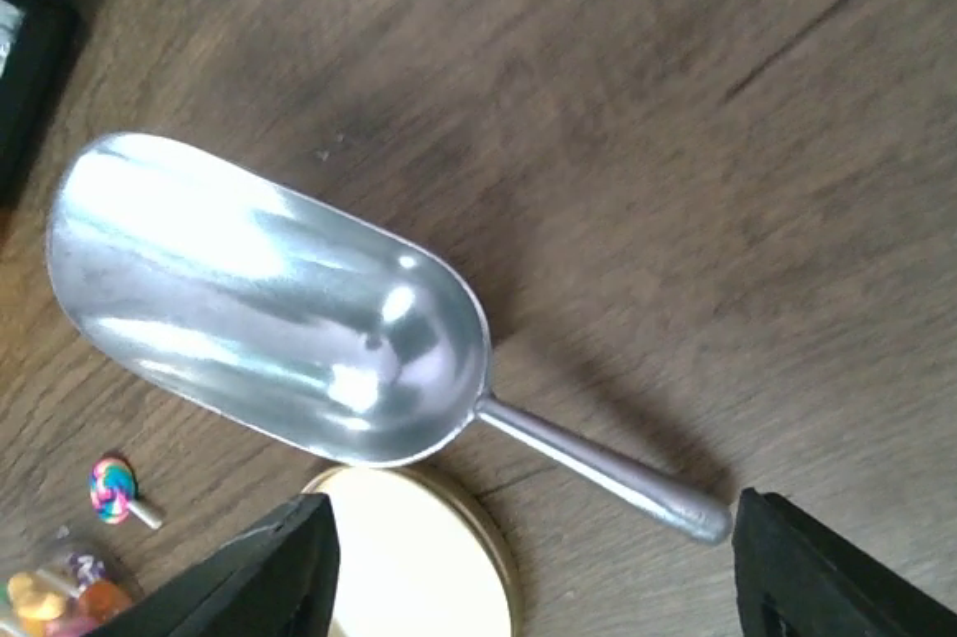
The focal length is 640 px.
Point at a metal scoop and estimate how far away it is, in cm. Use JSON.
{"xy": [254, 300], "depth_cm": 15.2}
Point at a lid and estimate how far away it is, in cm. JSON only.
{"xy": [425, 606], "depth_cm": 20.1}
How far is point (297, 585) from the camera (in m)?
0.082
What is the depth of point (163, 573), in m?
0.264
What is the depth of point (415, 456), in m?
0.162
